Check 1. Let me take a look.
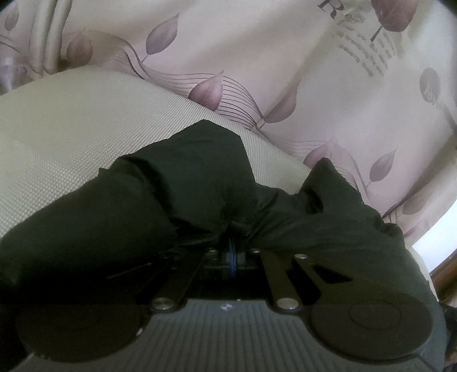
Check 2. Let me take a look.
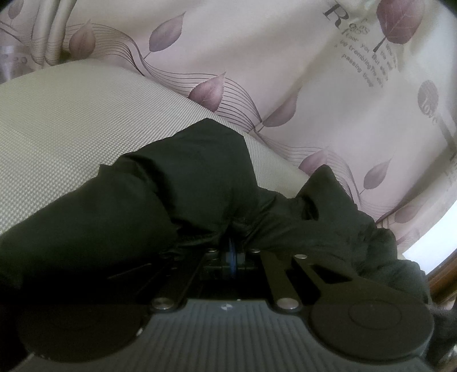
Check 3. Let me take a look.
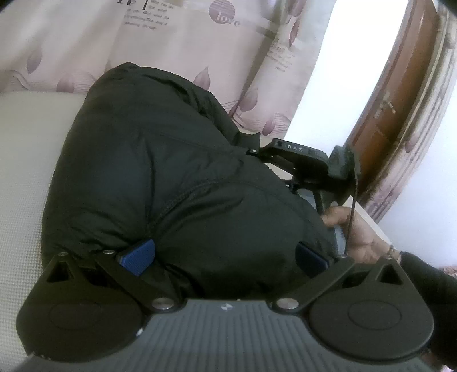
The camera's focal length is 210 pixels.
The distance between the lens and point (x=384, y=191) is 106.3 centimetres.
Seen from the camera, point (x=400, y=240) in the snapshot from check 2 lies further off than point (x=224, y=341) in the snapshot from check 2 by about 44.3 centimetres.
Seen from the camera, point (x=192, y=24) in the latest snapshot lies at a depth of 41.6 centimetres.
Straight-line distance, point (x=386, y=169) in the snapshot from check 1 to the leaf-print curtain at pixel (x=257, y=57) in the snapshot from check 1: 37.0 centimetres.
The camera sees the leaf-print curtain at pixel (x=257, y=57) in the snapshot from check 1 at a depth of 29.6 centimetres.
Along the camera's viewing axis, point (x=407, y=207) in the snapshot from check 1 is 40.4 centimetres out.
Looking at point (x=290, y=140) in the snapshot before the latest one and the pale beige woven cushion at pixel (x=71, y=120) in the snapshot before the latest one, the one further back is point (x=290, y=140) in the snapshot before the latest one.
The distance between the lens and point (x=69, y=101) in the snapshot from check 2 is 18.7 centimetres.
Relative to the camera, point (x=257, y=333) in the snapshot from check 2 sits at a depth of 4.7 centimetres.
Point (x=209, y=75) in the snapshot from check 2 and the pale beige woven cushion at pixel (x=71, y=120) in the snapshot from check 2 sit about 24.3 centimetres from each other.
